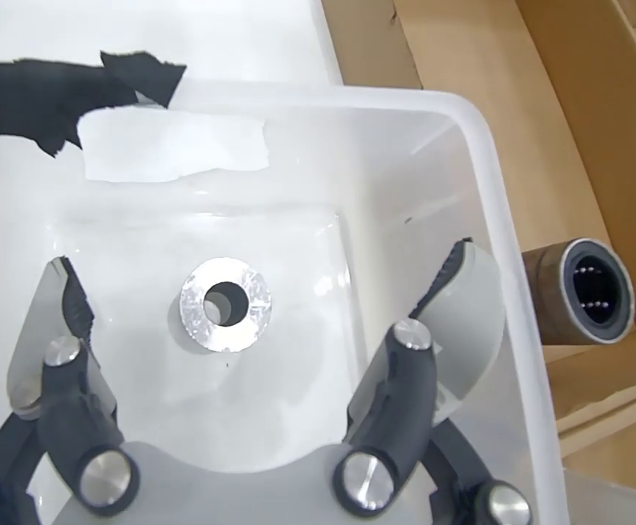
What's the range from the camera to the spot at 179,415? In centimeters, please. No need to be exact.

Roughly 17 cm.

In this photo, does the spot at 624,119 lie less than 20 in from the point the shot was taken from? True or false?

True.

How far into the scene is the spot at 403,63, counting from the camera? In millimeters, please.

Roughly 186 mm.

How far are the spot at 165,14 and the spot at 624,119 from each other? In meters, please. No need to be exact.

Roughly 0.35 m.

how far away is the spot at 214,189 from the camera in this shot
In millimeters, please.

Roughly 179 mm.

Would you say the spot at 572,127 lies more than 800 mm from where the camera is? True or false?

False.

